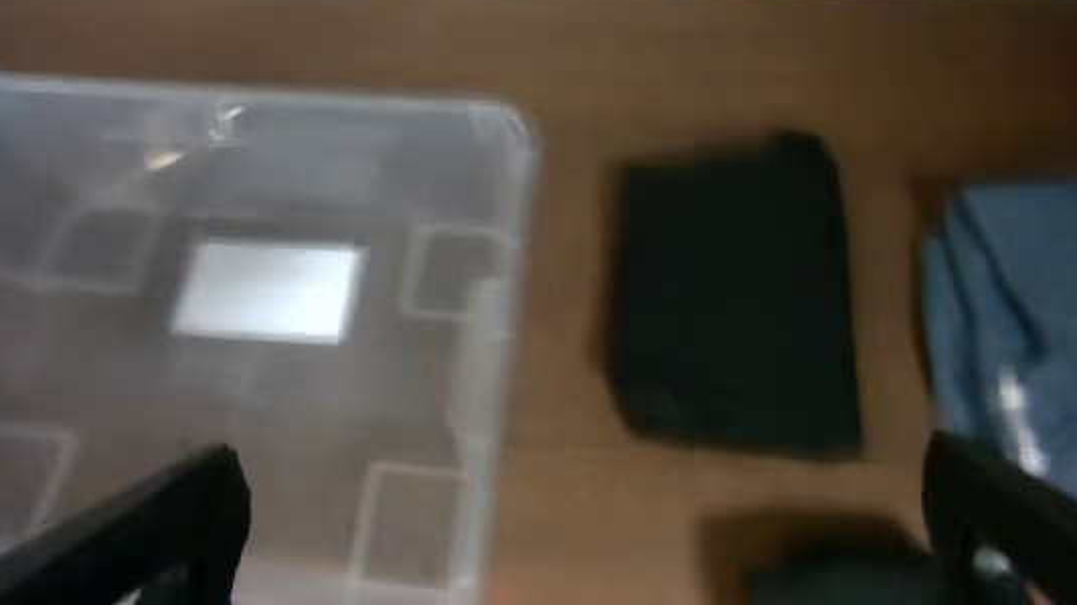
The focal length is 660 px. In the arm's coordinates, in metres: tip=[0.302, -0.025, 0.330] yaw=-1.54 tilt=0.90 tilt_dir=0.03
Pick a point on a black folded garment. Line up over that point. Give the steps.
Black folded garment: pixel (737, 290)
Going straight down, the gripper lands at: (565, 549)
Error right in the image ≈ 0.113 m
Error up in the image ≈ 0.155 m
Image right, in the arm's axes = (cos(yaw), sin(yaw)) = (cos(-1.54), sin(-1.54)) = (0.031, -1.000)
Image up, in the arm's axes = (-sin(yaw), cos(yaw)) = (1.000, 0.031)
Move = error right × image right + error up × image up = 0.113 × (0.031, -1.000) + 0.155 × (1.000, 0.031) = (0.159, -0.108) m
New position = tip + move = (0.302, -0.025) + (0.159, -0.108) = (0.461, -0.133) m
Distance to move = √(0.159² + (-0.108)²) = 0.192 m
Lined up before the move (within 0.02 m)? 0.192 ≥ 0.02, so no
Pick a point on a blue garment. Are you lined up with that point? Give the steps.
Blue garment: pixel (1051, 322)
Going straight down, the gripper lands at: (565, 549)
Error right in the image ≈ 0.305 m
Error up in the image ≈ 0.128 m
Image right, in the arm's axes = (cos(yaw), sin(yaw)) = (cos(-1.54), sin(-1.54)) = (0.031, -1.000)
Image up, in the arm's axes = (-sin(yaw), cos(yaw)) = (1.000, 0.031)
Move = error right × image right + error up × image up = 0.305 × (0.031, -1.000) + 0.128 × (1.000, 0.031) = (0.137, -0.301) m
New position = tip + move = (0.302, -0.025) + (0.137, -0.301) = (0.439, -0.326) m
Distance to move = √(0.137² + (-0.301)²) = 0.331 m
Lined up (within 0.02 m)? 0.331 ≥ 0.02, so no
